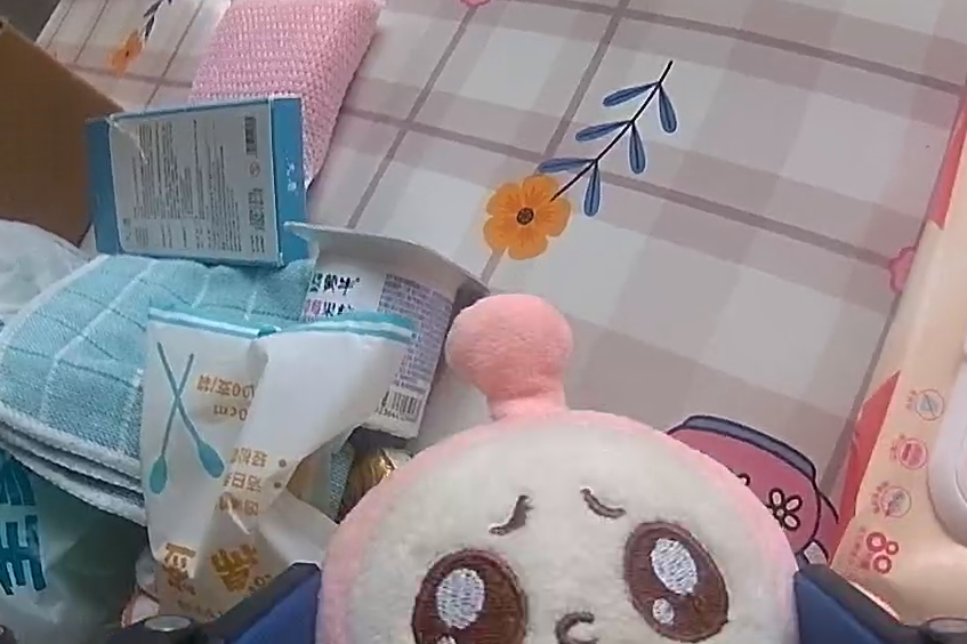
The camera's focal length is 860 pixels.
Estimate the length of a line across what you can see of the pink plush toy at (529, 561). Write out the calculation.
Real span ≈ 7.0 cm
Opposite edges: (325, 559), (795, 565)
Apparent span = √((795 - 325)² + (565 - 559)²) = 470 px
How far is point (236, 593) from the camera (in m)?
0.239
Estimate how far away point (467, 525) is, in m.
0.119
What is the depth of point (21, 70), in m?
0.375
